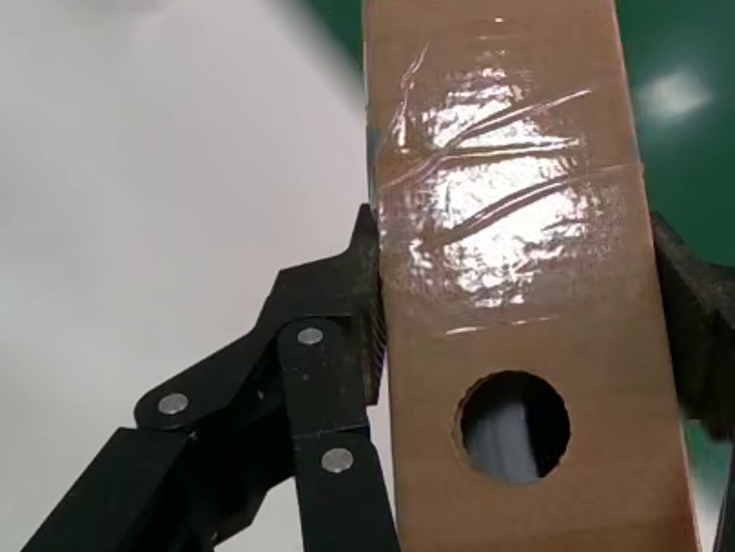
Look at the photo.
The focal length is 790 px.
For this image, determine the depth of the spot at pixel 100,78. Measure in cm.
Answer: 80.2 centimeters
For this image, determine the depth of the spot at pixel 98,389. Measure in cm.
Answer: 63.1 centimeters
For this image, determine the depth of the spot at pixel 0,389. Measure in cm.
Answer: 63.0 centimeters
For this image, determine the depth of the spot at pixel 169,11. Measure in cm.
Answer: 86.0 centimeters
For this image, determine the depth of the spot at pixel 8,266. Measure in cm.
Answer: 68.6 centimeters
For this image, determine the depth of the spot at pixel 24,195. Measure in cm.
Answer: 72.2 centimeters
